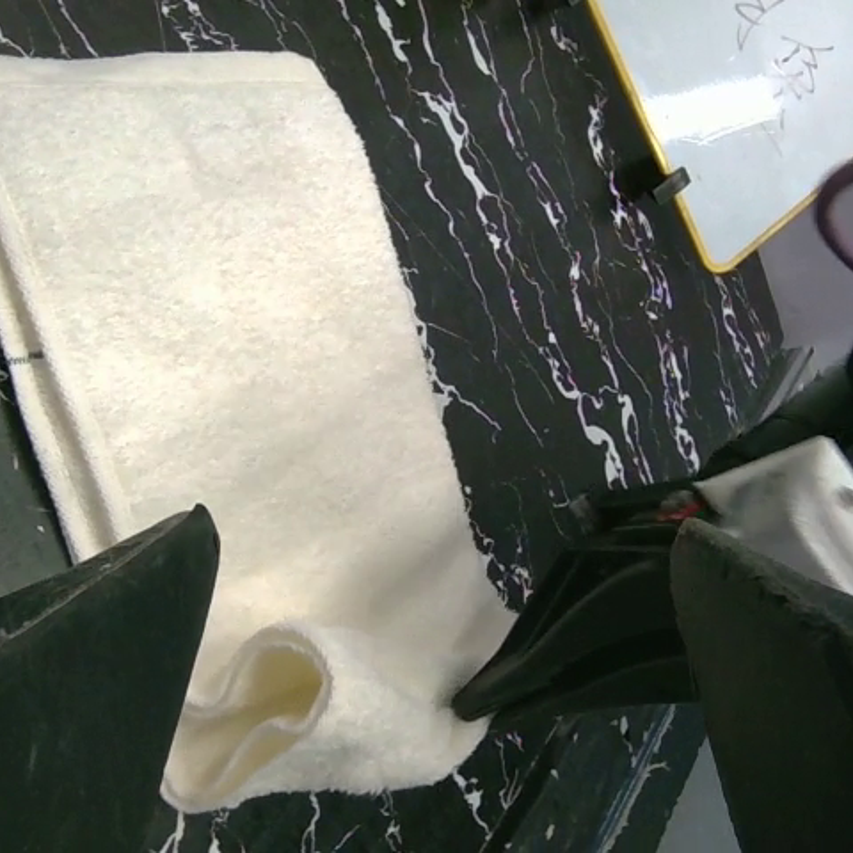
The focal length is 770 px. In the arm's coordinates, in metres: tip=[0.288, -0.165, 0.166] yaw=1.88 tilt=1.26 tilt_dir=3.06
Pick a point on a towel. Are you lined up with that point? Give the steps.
Towel: pixel (160, 176)
Where the gripper would land, going straight down: (88, 552)
Gap right in the image ≈ 0.004 m
Gap up in the image ≈ 0.128 m
Image right, in the arm's axes = (cos(yaw), sin(yaw)) = (cos(1.88), sin(1.88)) = (-0.304, 0.953)
Image up, in the arm's axes = (-sin(yaw), cos(yaw)) = (-0.953, -0.304)
Move = gap right · image right + gap up · image up = 0.004 · (-0.304, 0.953) + 0.128 · (-0.953, -0.304) = (-0.123, -0.035) m
Target = tip + move = (0.288, -0.165) + (-0.123, -0.035) = (0.165, -0.200) m
Distance to move = √((-0.123)² + (-0.035)²) = 0.128 m
Lined up (within 0.02 m)? 0.128 ≥ 0.02, so no
